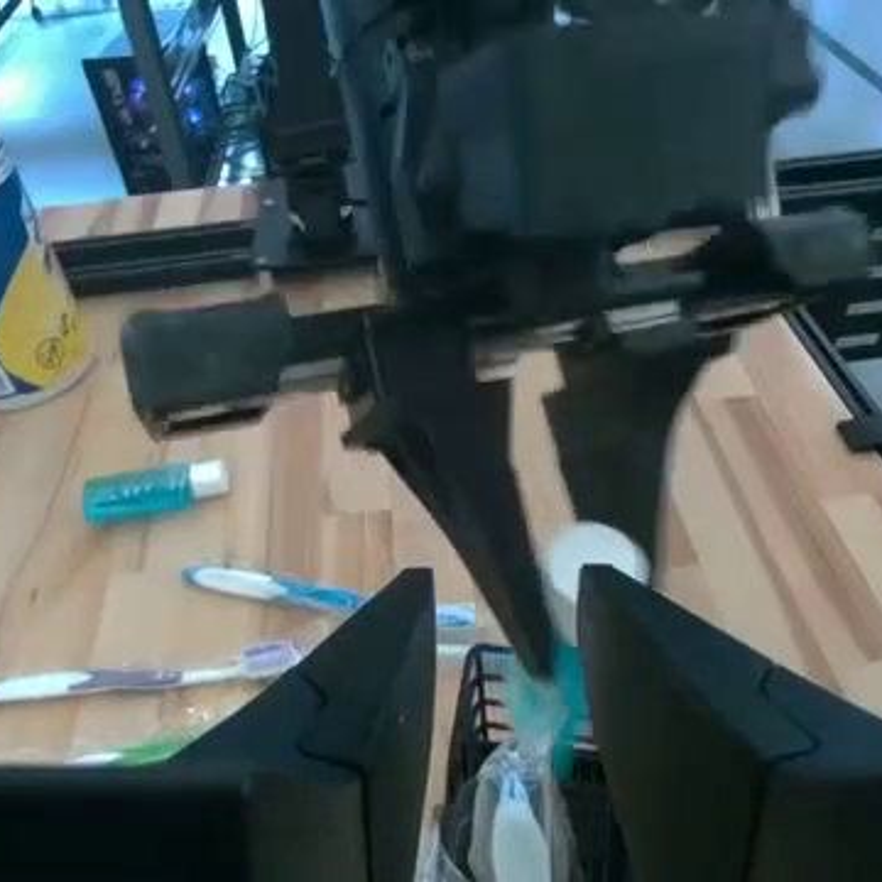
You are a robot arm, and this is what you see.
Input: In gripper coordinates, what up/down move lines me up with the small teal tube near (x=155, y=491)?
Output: Down 144 millimeters.
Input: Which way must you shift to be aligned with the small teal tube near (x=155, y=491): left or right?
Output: Left.
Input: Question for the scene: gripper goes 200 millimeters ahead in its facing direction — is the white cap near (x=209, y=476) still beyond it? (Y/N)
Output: Y.
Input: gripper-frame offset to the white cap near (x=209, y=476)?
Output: Left 162 millimeters / down 137 millimeters / forward 380 millimeters.
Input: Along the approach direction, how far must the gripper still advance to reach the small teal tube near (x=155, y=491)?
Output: 372 millimeters.
